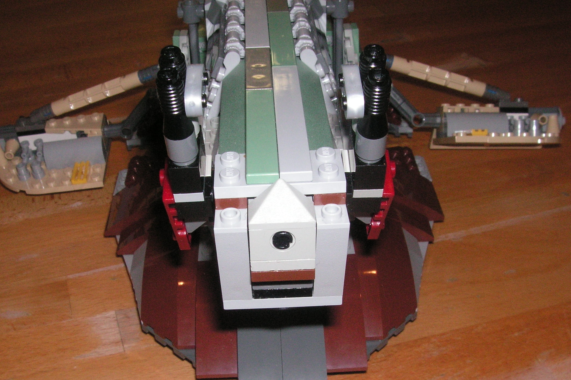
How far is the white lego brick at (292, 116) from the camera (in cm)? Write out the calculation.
Edge pixels: (287, 65), (296, 181)
Real size ≈ 3.2 cm
Apparent size = √((296 - 287)² + (181 - 65)²) = 116 px
Focal length ≈ 760 px
Distance from the camera = focal length × real size / apparent size = 760 × 3.2 / 116 = 21.0 cm
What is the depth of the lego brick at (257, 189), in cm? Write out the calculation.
Edge pixels: (215, 176), (344, 170)
Real size ≈ 3.2 cm
Apparent size = √((344 - 215)² + (176 - 170)²) = 129 px
Distance from the camera = focal length × real size / apparent size = 760 × 3.2 / 129 = 18.9 cm
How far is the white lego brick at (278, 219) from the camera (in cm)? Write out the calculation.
Edge pixels: (281, 179), (281, 270)
Real size ≈ 2.3 cm
Apparent size = 270 - 179 = 91 px
Distance from the camera = focal length × real size / apparent size = 760 × 2.3 / 91 = 19.2 cm
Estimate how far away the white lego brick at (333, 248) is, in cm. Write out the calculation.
Edge pixels: (331, 203), (330, 304)
Real size ≈ 2.6 cm
Apparent size = √((331 - 330)² + (304 - 203)²) = 101 px
Distance from the camera = focal length × real size / apparent size = 760 × 2.6 / 101 = 19.6 cm
